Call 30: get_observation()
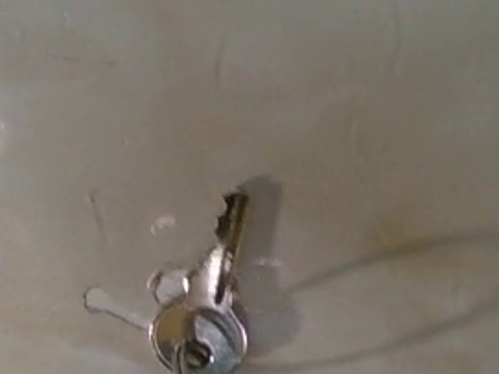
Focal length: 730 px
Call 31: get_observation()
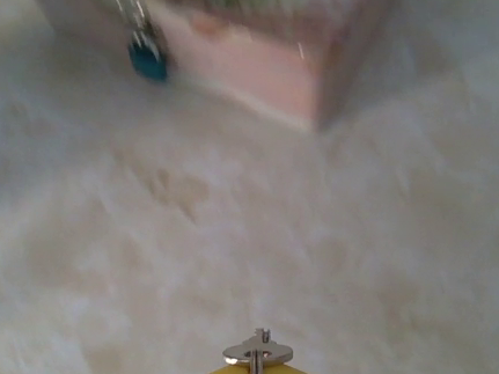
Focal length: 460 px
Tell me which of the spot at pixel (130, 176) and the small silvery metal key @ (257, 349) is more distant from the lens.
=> the spot at pixel (130, 176)
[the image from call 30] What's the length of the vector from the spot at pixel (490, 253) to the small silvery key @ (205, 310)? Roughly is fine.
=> Just about 39mm.
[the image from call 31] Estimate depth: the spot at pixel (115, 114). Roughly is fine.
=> Around 333mm.
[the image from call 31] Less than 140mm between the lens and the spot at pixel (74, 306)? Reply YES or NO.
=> NO
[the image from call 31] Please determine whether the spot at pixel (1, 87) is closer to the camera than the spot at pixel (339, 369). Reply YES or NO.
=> NO
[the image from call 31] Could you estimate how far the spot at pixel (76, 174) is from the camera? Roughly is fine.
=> The spot at pixel (76, 174) sits about 317mm away.
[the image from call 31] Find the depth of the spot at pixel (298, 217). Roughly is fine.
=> Around 288mm.
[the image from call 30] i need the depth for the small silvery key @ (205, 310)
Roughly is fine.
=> About 101mm from the camera.
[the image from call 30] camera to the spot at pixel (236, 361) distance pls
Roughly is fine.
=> Depth: 104mm.
